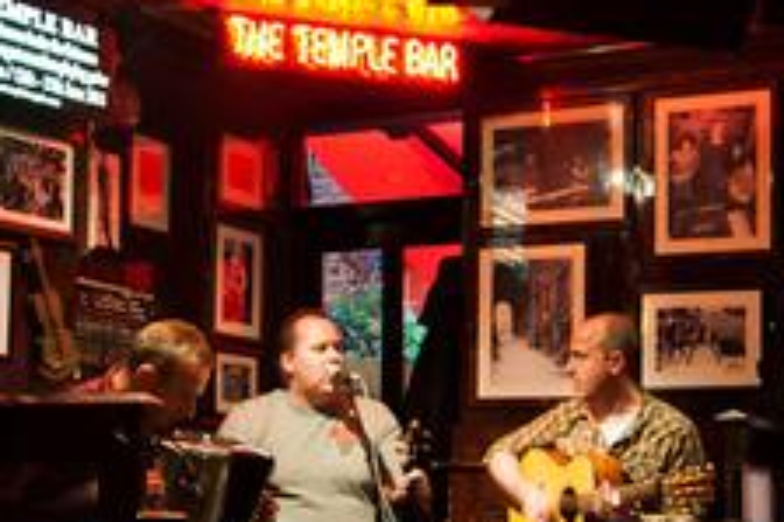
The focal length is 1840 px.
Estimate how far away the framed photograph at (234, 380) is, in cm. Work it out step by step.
Edge pixels: (224, 352), (224, 414)
Actual size ≈ 33.6 cm
Apparent size = 414 - 352 = 62 px
Depth = focal length × actual size / apparent size = 1840 × 33.6 / 62 = 997.2 cm
